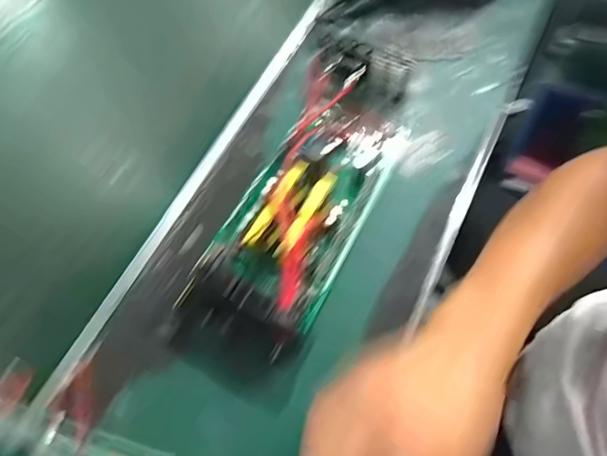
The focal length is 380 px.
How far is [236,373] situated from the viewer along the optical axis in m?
0.358

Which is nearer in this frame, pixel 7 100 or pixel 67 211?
pixel 7 100

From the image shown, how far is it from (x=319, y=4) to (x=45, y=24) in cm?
49.7

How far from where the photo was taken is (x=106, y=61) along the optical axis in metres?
0.725

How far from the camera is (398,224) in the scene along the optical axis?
417 millimetres

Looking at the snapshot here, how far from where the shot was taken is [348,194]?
0.418m

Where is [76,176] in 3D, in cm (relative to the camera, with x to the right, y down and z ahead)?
(-47.2, -10.6, 79.6)

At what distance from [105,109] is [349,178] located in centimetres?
59.6

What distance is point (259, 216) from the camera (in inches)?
14.65

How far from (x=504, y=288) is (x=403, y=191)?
6.35 inches

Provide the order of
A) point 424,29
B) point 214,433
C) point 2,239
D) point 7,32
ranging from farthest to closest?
point 2,239
point 7,32
point 424,29
point 214,433

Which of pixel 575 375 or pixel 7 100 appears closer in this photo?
pixel 575 375

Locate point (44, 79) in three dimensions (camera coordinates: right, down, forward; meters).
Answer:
(-0.483, -0.277, 0.714)

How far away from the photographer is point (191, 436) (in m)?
0.341

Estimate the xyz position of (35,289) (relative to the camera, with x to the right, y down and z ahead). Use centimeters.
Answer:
(-53.5, 12.3, 76.4)

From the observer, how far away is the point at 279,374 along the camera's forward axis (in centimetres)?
36.1

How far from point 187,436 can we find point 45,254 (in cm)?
62.5

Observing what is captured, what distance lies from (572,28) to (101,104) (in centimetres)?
147.3

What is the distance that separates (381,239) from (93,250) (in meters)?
0.681

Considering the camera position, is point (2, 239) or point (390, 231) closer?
point (390, 231)

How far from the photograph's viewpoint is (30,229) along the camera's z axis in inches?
30.11

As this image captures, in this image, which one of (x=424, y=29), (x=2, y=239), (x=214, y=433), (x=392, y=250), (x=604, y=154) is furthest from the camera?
(x=2, y=239)

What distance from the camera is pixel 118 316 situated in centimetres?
38.0
